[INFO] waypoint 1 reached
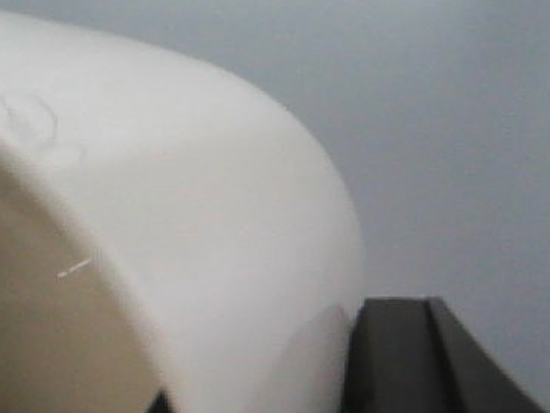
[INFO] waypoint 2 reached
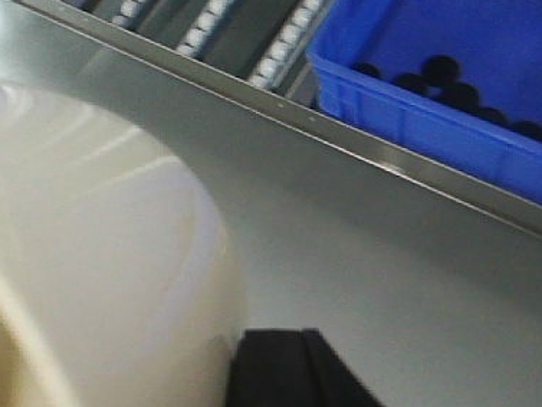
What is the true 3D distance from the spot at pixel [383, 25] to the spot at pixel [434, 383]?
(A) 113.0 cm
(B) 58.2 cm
B
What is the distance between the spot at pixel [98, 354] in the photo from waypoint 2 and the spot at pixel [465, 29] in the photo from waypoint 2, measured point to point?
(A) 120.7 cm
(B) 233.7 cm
A
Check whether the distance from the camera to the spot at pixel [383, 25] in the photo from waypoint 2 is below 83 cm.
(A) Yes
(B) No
B
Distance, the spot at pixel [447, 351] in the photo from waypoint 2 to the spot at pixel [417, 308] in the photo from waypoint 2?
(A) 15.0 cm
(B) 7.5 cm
B
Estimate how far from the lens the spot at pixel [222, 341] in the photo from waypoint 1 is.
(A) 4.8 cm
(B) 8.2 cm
B
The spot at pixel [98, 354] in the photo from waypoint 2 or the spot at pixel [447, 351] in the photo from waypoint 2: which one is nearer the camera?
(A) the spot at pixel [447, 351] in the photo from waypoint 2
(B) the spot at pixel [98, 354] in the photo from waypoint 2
B
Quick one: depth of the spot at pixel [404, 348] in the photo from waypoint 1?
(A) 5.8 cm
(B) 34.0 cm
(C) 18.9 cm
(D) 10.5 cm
D
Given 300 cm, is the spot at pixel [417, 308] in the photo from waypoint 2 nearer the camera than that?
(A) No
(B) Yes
B
